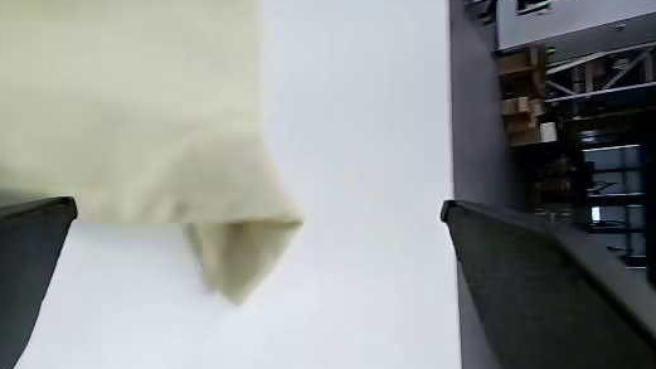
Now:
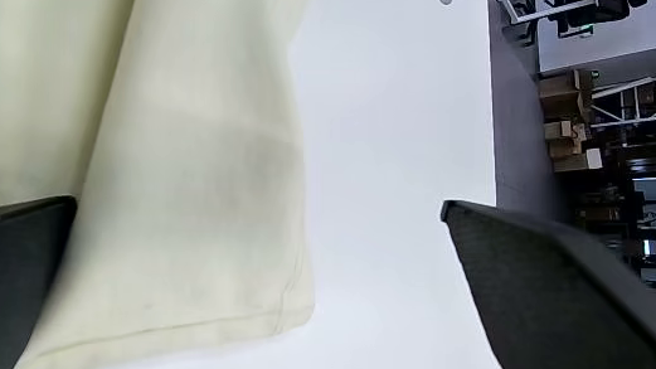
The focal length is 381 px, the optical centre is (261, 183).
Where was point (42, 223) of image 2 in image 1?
on the gripper
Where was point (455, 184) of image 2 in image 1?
[414, 160]
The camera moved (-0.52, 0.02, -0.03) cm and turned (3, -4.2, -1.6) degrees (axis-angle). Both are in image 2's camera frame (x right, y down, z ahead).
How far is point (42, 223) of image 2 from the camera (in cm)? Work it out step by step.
In image 1: it moves with the camera, so can't triangulate
Estimated depth ~ 7.9 cm
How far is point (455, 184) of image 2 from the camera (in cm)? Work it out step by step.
In image 1: (414, 160)
Lens distortion: small
Corrected for the turn = (414, 160) rotated by (-3, 4.2, 1.6) degrees = (448, 184)
Shift in x = 448 - 455 = -7 px, too small to triangulate
Estimated depth ~ 30.3 cm
